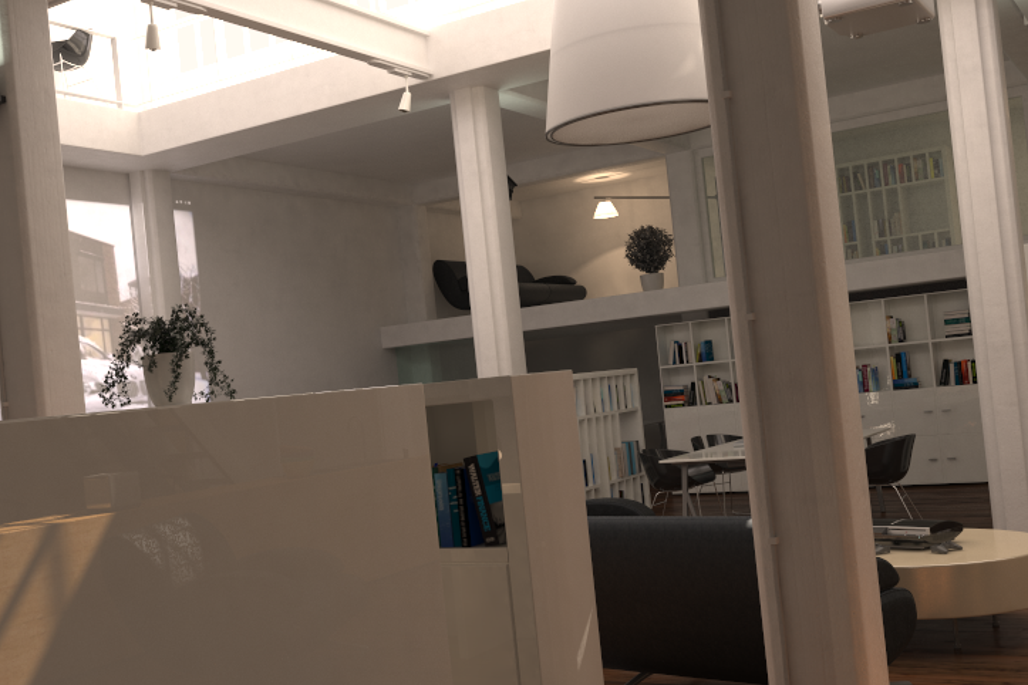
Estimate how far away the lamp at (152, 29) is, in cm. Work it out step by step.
Opposite edges: (149, 0), (149, 51)
Physical size ≈ 38.3 cm
Apparent size = 51 - 0 = 51 px
Focal length ≈ 1260 px
Depth = focal length × physical size / apparent size = 1260 × 38.3 / 51 = 946.2 cm
